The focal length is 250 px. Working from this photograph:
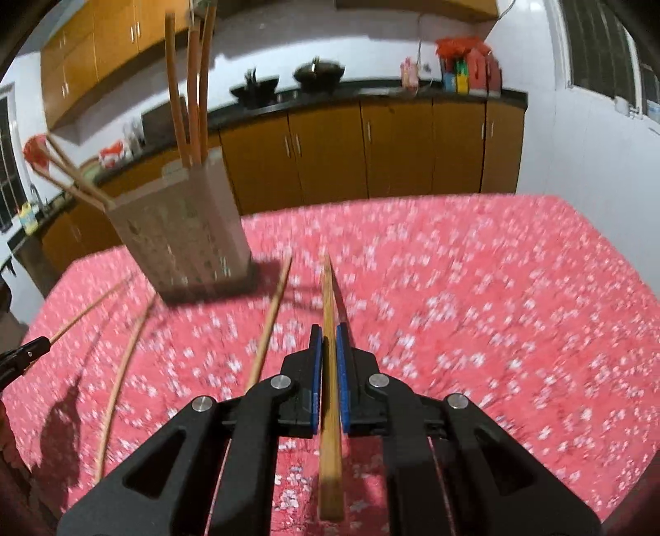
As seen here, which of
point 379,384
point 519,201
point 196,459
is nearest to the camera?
point 196,459

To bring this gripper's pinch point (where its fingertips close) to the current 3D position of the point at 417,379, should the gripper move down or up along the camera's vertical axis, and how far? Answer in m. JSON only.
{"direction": "down", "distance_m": 0.046}

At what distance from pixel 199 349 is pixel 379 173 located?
1.365m

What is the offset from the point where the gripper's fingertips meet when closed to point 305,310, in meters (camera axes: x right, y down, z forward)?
(-0.023, 0.004, 0.108)

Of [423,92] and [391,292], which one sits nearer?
[391,292]

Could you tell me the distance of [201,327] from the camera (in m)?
0.233

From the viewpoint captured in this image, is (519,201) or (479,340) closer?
(479,340)

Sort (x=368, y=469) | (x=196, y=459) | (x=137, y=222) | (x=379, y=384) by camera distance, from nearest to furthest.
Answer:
(x=196, y=459)
(x=379, y=384)
(x=368, y=469)
(x=137, y=222)

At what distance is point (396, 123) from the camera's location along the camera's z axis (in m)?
1.173

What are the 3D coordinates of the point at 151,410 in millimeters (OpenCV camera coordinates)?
(-160, 128, 159)

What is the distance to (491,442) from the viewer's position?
4.8cm

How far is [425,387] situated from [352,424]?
0.121m

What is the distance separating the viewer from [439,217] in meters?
0.337

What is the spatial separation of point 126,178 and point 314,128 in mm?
1205

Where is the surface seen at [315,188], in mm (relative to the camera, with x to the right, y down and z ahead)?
(-78, -447, 1391)

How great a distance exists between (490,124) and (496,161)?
265mm

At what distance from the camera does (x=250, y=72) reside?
107.0cm

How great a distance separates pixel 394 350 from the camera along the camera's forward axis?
19.1 cm

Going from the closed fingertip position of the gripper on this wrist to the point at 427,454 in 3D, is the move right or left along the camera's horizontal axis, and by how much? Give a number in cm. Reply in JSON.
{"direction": "right", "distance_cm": 2.3}

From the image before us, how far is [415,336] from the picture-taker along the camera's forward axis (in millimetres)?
198

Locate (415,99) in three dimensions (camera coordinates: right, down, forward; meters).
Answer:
(0.455, -0.896, 1.086)

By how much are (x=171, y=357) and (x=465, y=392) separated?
261mm

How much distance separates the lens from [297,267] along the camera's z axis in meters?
0.288

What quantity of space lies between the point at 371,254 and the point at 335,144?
44.80 inches

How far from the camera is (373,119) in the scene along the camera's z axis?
115.6 centimetres

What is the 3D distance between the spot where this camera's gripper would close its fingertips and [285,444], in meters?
0.091

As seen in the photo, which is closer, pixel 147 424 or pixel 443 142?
pixel 147 424
